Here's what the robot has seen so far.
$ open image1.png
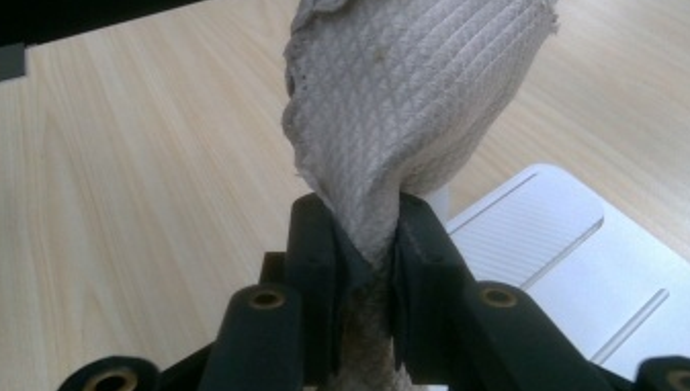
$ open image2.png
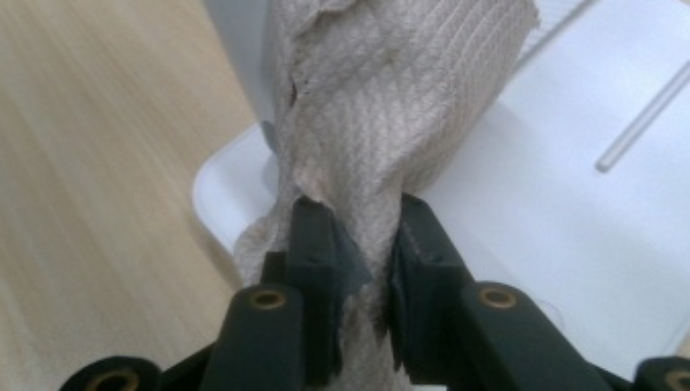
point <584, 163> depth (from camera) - 13 centimetres
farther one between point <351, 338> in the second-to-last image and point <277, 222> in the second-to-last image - point <277, 222> in the second-to-last image
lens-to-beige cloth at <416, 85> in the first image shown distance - 9 centimetres
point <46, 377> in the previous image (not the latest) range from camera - 18 centimetres
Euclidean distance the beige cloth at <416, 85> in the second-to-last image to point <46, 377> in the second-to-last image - 20 centimetres
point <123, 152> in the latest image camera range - 16 centimetres
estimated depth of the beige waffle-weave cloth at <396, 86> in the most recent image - 9 centimetres
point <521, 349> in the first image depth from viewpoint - 6 centimetres
